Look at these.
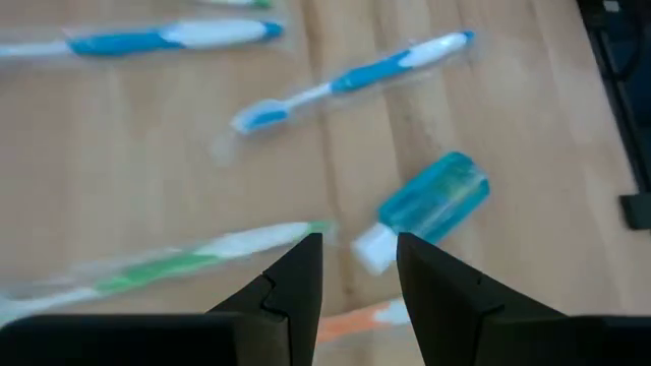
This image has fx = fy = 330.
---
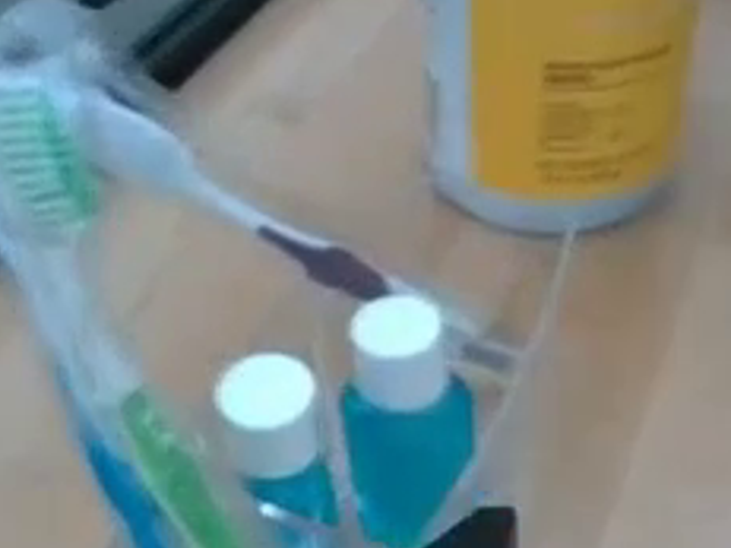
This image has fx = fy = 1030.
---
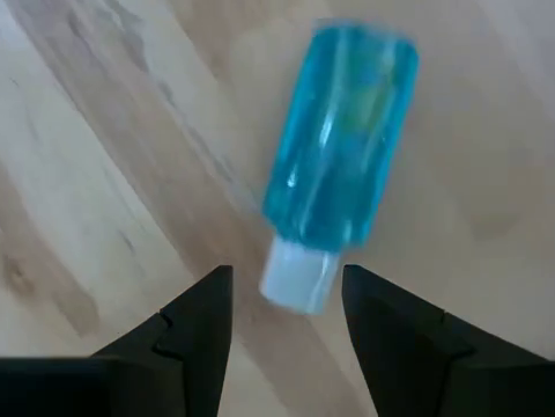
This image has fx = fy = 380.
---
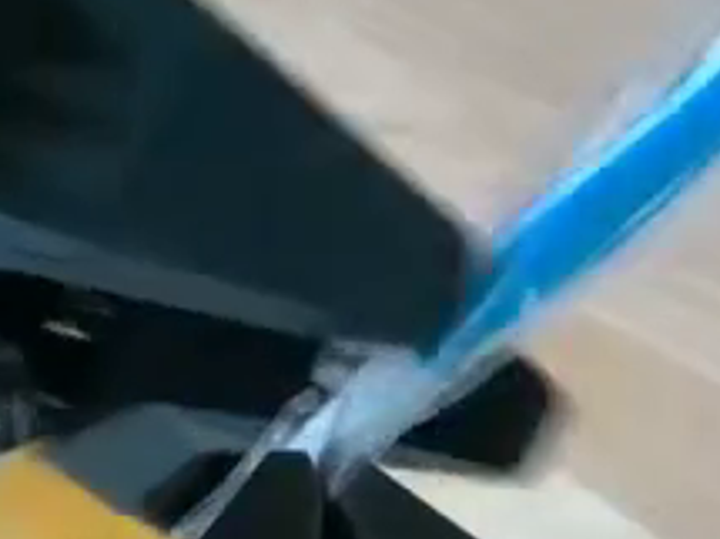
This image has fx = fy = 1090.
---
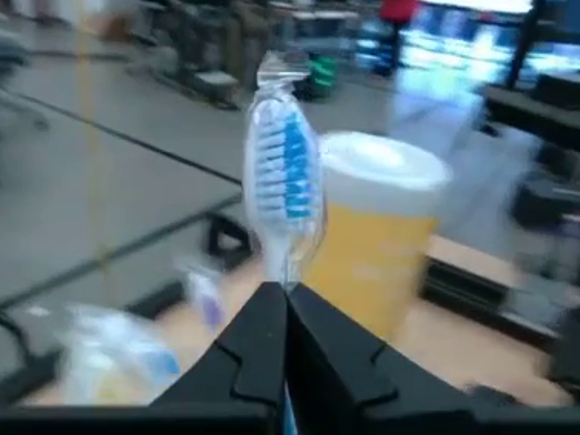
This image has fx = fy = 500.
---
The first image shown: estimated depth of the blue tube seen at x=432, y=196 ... 7.4in
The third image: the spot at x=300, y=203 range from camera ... 4.5in
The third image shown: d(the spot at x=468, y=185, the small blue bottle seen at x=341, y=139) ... 2.4in
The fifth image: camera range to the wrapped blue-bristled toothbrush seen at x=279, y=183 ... 4.4in
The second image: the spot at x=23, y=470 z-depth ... 13.9in
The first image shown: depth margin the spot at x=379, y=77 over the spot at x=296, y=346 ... 5.8in
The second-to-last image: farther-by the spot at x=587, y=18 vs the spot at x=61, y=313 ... 2.2in
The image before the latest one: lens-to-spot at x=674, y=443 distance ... 9.5in
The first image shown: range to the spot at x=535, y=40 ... 9.9in
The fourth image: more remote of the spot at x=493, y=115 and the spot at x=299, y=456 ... The spot at x=493, y=115
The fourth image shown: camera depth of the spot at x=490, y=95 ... 9.7in
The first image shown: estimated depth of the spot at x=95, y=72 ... 7.3in
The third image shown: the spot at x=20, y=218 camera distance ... 5.0in
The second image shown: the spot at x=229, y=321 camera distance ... 15.5in
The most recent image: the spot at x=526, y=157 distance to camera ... 157.9in
